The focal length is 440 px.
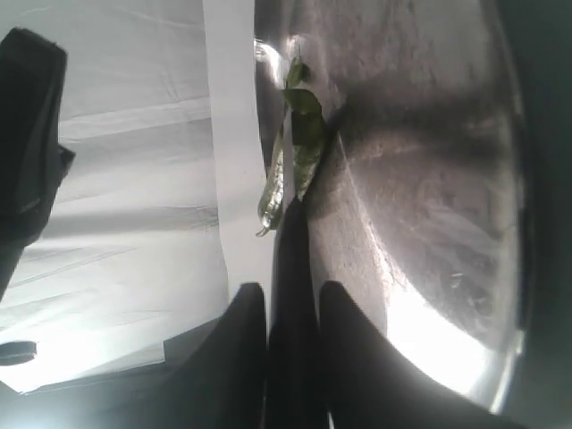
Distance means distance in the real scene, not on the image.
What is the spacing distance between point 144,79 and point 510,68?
0.820 metres

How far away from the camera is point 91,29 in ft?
2.395

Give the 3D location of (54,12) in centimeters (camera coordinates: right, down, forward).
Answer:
(-35.4, -28.1, 68.4)

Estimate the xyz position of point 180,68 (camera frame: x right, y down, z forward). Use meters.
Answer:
(-0.201, -0.244, 0.847)

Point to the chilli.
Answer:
[304, 134]

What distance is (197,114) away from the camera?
94.4 centimetres

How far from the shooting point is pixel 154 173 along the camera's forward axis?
1021 millimetres

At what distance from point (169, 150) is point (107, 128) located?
13.7 cm

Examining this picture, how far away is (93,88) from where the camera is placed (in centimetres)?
82.9

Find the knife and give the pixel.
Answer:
[294,259]

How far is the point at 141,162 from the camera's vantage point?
989mm

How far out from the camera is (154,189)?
1.050 meters

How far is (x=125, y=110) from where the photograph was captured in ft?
2.917

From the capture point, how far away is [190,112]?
0.934m
